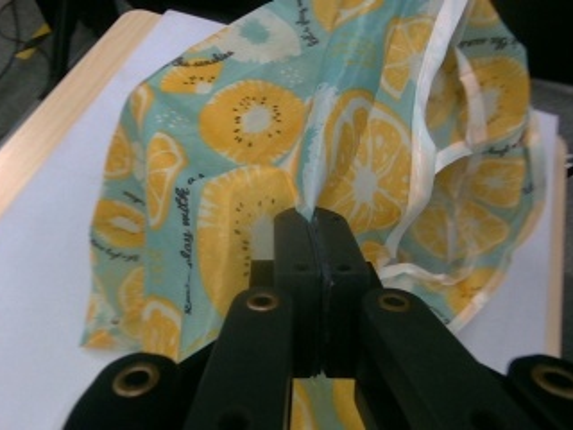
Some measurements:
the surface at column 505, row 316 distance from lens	13.6 in
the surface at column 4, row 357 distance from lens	11.8 in
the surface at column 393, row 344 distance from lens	2.4 in
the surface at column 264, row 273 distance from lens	3.6 in
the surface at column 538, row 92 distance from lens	53.1 in
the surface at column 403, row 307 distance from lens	2.8 in
